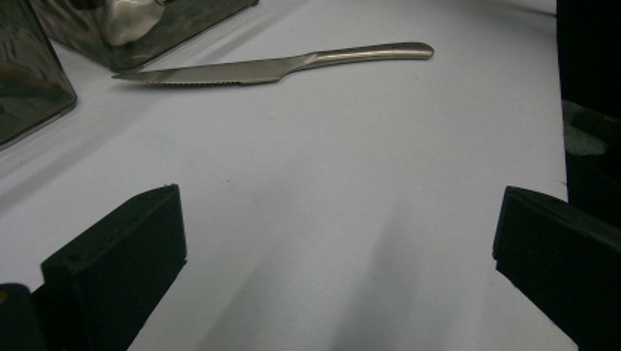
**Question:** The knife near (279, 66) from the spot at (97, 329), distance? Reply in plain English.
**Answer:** They're about 19.1 centimeters apart.

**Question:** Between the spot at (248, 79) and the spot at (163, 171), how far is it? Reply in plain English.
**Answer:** ~8.3 centimeters

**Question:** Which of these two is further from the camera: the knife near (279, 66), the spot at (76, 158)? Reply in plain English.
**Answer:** The knife near (279, 66) is further away.

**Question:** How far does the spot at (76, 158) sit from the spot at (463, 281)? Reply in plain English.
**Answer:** Close to 18.9 centimeters.

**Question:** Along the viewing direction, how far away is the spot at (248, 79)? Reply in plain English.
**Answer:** 20.2 centimeters.

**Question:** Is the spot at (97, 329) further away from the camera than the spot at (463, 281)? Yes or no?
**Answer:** No

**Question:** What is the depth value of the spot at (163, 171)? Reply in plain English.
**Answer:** Somewhere near 15.4 centimeters.

